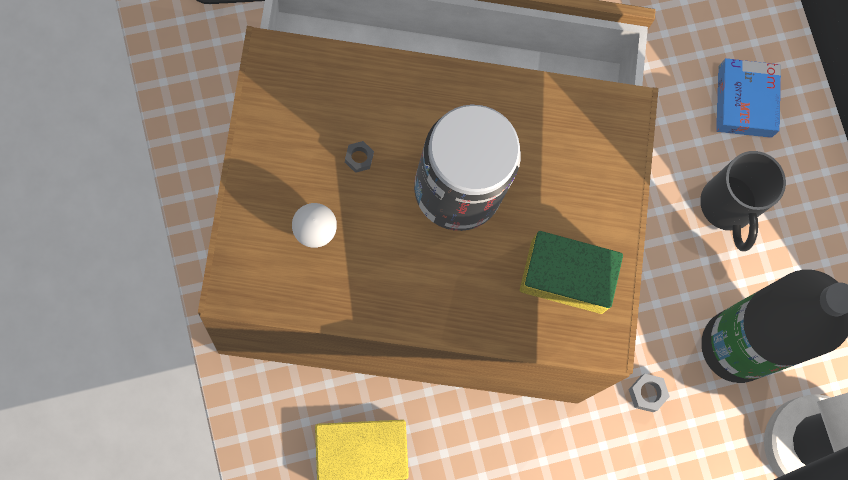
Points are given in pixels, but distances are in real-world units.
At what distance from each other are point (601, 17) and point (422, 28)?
0.200 metres

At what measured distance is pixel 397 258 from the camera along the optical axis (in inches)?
49.99

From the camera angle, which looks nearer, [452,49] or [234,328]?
[234,328]

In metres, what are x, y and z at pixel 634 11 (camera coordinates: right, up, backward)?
(0.219, 0.238, -1.358)

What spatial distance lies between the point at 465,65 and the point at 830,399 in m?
0.506

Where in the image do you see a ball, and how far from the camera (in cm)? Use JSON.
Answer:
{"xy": [314, 225], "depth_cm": 122.7}

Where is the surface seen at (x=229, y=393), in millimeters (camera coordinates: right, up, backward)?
(-220, -174, -1479)

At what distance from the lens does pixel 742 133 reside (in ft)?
5.237

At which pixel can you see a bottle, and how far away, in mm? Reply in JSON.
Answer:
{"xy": [777, 327], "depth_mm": 1303}

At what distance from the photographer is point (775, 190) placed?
4.945 ft

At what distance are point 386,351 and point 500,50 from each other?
1.239 ft

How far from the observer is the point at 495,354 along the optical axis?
125.6cm

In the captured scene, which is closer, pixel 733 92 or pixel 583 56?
pixel 583 56

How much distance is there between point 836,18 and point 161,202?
833mm

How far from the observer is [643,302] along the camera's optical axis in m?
1.543

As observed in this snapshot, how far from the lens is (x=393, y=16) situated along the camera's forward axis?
4.651 feet

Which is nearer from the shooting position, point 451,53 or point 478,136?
point 478,136

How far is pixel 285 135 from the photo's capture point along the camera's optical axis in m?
1.288

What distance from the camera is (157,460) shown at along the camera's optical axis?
2.284 meters
